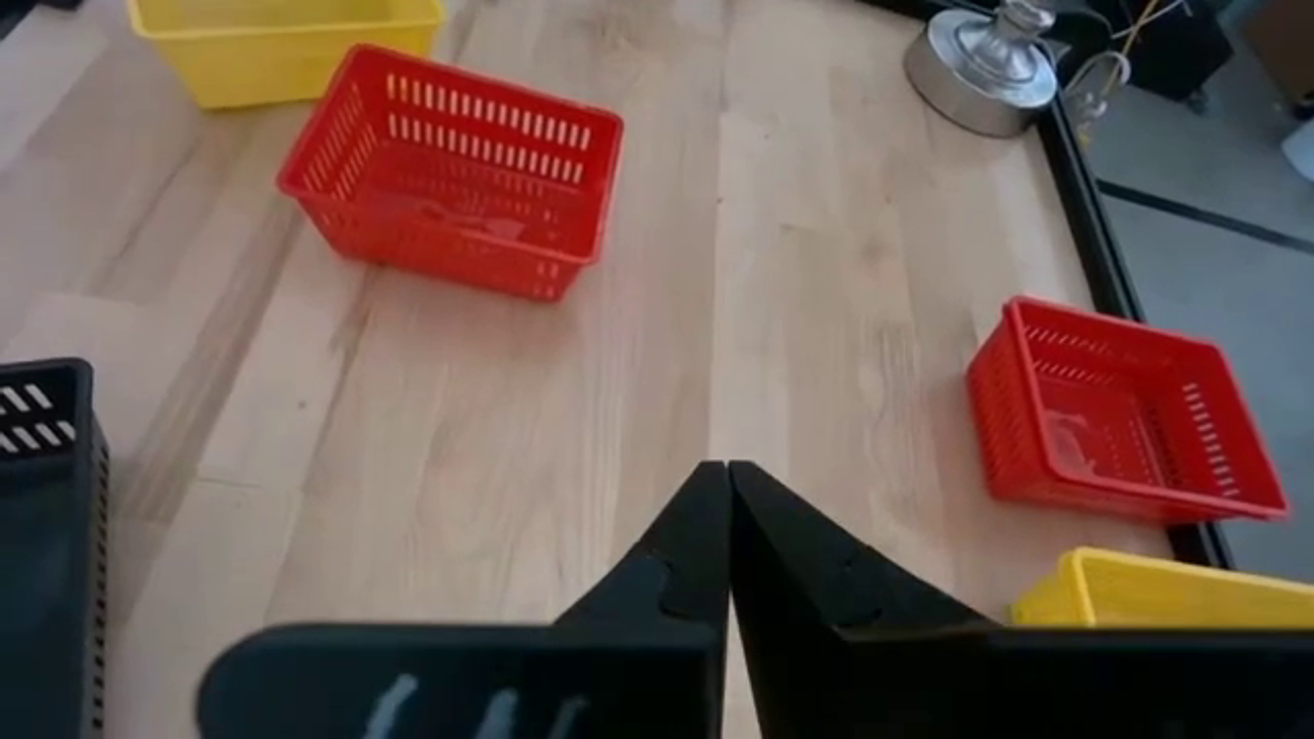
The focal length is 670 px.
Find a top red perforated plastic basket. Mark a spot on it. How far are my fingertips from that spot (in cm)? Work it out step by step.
Where the fingertips would meet: at (722, 491), depth ≈ 10.9 cm
Top red perforated plastic basket: at (448, 173), depth ≈ 40.0 cm
Ahead = object depth − fingertip depth = 40.0 − 10.9 = 29.1 cm
Right of the fingertips ≈ -13.6 cm
Down from the fingertips ≈ -14.1 cm
Total distance = √(ahead² + right² + down²) = √(29.1² + (-13.6)² + (-14.1)²) = 35.1 cm
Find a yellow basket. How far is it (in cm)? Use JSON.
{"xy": [253, 52], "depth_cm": 35.3}
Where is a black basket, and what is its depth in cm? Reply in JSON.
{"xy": [52, 440], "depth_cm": 26.5}
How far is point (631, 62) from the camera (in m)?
0.494
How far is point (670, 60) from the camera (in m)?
0.507
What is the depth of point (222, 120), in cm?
37.7
